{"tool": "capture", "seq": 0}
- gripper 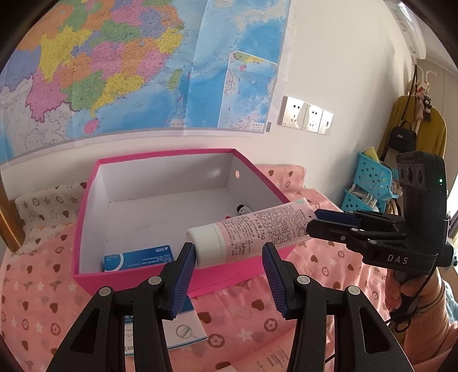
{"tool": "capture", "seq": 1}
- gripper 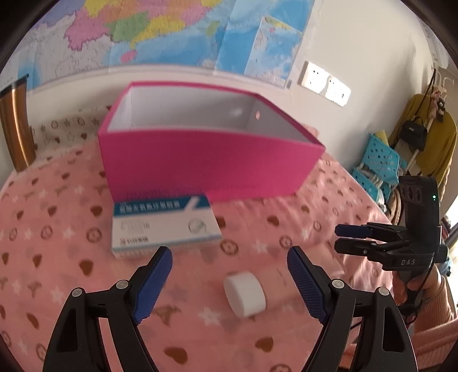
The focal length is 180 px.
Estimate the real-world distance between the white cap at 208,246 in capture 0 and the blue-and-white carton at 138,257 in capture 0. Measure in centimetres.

15.9 centimeters.

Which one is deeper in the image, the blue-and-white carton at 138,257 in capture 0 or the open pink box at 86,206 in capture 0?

The blue-and-white carton.

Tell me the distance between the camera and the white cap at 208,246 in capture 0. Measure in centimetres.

11.9 centimeters.

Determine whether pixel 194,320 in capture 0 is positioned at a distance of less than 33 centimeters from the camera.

Yes.

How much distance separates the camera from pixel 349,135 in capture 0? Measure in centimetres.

58.2 centimeters.

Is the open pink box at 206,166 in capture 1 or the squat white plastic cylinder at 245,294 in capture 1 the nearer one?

The squat white plastic cylinder.

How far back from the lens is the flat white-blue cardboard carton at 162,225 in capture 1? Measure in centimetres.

17.1 centimeters.

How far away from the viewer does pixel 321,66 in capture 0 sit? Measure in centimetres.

35.8 centimeters.

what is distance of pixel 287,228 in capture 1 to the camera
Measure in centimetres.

23.7 centimeters.

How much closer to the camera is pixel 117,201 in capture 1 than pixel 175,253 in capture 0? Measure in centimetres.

9.5 centimeters.

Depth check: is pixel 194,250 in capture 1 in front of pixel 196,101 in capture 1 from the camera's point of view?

Yes.

